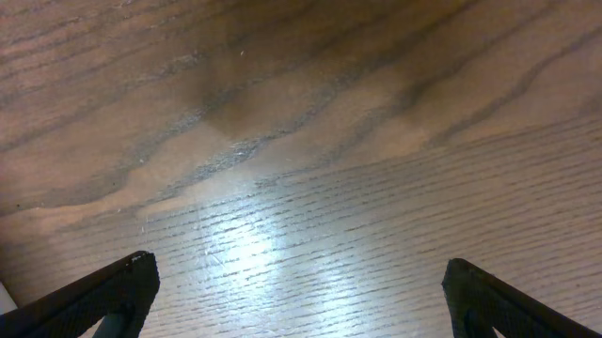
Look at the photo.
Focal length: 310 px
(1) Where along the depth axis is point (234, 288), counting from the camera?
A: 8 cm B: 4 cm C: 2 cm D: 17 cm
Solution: D
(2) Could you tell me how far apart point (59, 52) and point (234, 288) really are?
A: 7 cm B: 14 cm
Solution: B
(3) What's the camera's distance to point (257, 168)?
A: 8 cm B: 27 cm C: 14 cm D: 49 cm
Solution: C
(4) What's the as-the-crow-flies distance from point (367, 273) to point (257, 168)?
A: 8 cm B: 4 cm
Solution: A
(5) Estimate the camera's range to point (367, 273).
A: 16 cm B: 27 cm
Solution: A
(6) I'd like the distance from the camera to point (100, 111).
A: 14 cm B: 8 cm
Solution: A
